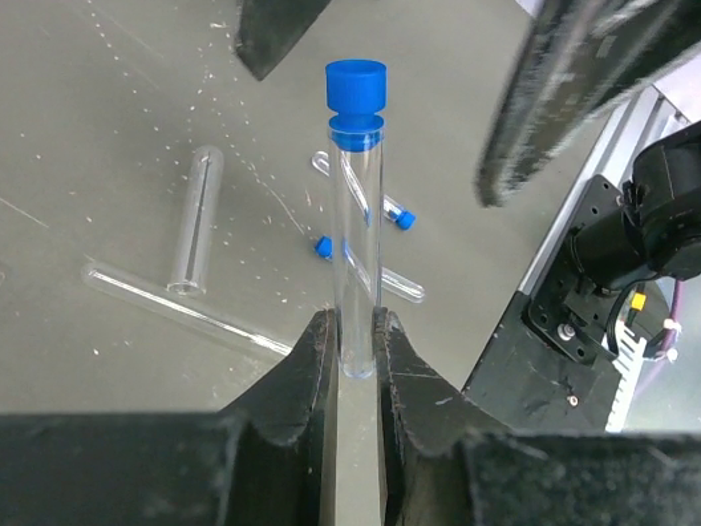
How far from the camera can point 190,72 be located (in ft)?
1.21

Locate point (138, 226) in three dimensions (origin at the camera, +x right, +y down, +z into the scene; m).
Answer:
(-0.127, -0.022, 0.312)

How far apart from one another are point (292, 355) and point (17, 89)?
30.5 cm

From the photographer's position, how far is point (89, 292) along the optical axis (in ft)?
0.94

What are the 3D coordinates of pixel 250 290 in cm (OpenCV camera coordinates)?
(-6.3, 1.7, 32.6)

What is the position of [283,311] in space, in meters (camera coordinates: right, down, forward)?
(-0.042, 0.031, 0.330)

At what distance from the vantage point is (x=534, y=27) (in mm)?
92

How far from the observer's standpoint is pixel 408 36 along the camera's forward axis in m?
0.48

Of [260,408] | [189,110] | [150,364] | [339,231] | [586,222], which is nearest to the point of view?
[260,408]

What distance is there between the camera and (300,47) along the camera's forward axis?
1.376 feet

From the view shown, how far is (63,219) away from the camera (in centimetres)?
29.6

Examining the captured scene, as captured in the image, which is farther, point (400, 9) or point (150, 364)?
point (400, 9)

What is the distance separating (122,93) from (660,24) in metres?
0.32

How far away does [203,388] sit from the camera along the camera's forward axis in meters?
0.29

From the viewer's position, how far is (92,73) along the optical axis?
33.6 centimetres

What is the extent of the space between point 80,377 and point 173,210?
112 millimetres

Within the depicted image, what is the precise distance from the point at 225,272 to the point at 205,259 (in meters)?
0.01

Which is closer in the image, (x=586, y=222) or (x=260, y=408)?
(x=260, y=408)

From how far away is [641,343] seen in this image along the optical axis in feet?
1.47

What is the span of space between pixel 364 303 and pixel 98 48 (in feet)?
1.01

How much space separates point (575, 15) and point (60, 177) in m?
0.30

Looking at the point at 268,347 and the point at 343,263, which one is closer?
the point at 343,263

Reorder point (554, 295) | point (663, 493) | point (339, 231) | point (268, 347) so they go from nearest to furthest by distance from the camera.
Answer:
point (663, 493)
point (339, 231)
point (268, 347)
point (554, 295)
